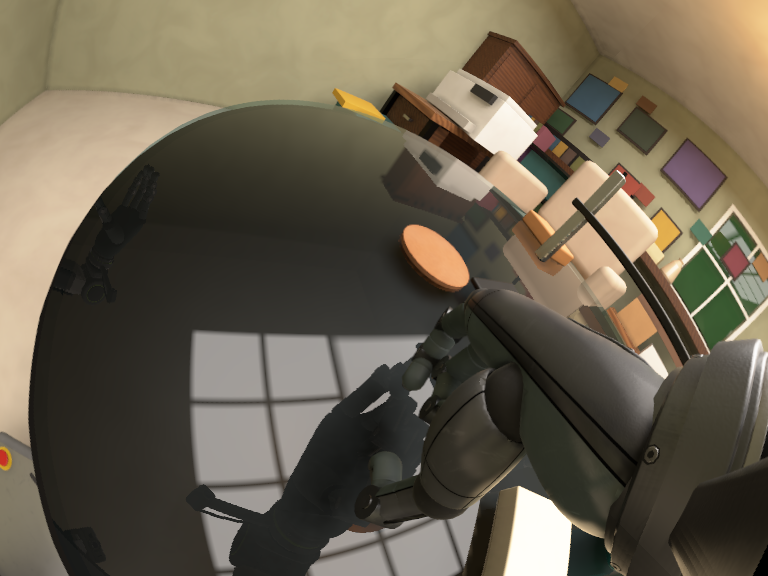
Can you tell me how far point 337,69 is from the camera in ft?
6.354

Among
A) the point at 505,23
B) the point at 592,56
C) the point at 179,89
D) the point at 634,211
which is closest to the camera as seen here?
the point at 634,211

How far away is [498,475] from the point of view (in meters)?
0.078

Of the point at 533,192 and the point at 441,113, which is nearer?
the point at 533,192

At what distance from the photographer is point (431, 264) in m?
0.320

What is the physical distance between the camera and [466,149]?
265.2 centimetres

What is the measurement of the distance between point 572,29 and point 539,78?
1048 millimetres

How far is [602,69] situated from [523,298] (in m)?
4.338

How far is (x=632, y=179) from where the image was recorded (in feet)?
6.879

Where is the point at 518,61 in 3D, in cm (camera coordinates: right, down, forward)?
(122.3, -205.9, 190.0)

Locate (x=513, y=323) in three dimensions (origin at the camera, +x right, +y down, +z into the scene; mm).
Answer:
(45, 12, 94)

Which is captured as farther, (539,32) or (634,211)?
(539,32)

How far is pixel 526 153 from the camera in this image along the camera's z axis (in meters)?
2.476

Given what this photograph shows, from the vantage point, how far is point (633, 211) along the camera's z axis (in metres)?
1.358

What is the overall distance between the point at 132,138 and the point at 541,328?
2.035 metres

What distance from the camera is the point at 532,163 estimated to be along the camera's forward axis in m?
2.386

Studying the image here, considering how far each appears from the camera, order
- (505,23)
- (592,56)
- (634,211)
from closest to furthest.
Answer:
(634,211), (505,23), (592,56)

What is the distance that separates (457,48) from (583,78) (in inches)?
76.67

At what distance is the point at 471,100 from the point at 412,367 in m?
2.225

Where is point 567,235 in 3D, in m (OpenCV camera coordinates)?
(0.215, -0.061, 0.292)

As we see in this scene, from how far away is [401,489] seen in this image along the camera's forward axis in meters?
0.107

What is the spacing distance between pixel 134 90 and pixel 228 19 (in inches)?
36.38

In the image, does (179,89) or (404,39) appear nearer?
(179,89)
